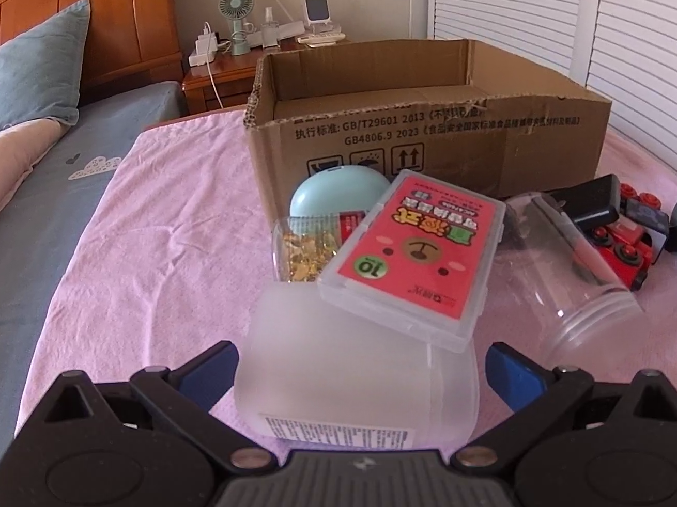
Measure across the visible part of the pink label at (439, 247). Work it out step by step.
True span ≈ 4.5 cm
Endpoints: (373, 221), (479, 263)
Apparent span = sqrt((479 - 373)^2 + (263 - 221)^2) = 114 px
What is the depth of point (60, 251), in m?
0.37
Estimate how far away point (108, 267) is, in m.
0.22
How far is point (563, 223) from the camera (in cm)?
17.2
